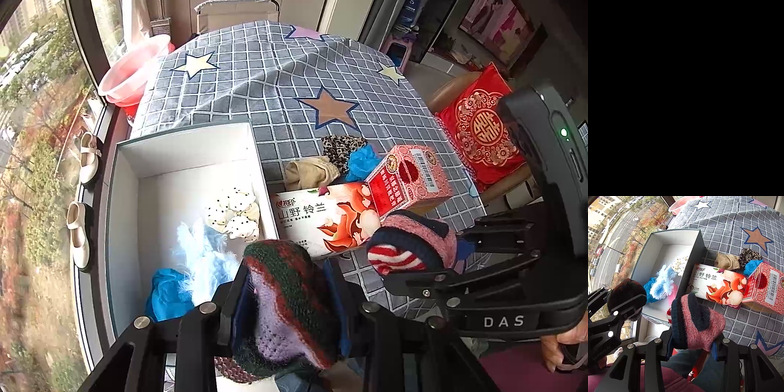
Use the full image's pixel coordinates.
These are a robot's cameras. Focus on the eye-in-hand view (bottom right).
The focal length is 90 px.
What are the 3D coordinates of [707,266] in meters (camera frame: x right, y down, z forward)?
(0.057, -0.074, 0.238)

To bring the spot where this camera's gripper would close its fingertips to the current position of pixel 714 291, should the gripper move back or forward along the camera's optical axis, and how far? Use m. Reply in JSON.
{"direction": "forward", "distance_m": 0.095}

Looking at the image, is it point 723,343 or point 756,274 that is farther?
point 756,274

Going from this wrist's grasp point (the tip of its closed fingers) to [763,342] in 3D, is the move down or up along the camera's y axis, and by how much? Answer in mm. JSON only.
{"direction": "down", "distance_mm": 111}

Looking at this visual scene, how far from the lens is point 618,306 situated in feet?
0.307

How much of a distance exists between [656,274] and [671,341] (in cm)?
27.5

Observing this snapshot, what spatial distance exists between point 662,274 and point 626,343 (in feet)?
3.197

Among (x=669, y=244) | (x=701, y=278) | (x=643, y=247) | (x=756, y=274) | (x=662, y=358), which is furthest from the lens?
(x=669, y=244)

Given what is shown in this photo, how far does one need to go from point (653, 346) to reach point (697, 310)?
52 millimetres

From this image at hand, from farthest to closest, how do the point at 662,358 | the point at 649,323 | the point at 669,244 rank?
the point at 649,323, the point at 669,244, the point at 662,358

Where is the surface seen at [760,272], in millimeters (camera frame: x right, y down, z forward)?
(127, -40, 119)

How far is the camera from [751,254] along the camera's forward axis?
222mm

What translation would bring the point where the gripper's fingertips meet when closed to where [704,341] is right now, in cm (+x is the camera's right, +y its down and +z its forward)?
(0.7, -0.1, -5.1)

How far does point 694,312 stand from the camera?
0.273 feet

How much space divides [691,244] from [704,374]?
49.4cm

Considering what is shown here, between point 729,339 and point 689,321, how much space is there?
4.3 cm

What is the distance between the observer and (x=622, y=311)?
9.2cm

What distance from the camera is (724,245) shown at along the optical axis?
288 millimetres

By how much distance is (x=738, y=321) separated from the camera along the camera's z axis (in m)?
0.241

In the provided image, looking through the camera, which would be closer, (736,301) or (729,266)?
(736,301)

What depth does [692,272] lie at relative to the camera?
0.250 metres

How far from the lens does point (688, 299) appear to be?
0.094 metres

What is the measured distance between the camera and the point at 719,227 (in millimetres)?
305

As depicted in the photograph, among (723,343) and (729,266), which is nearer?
(723,343)

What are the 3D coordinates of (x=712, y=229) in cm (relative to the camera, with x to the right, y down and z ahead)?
(10.5, -27.2, 31.2)

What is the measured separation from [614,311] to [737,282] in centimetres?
24.6

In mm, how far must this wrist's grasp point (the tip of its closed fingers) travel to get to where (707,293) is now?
119
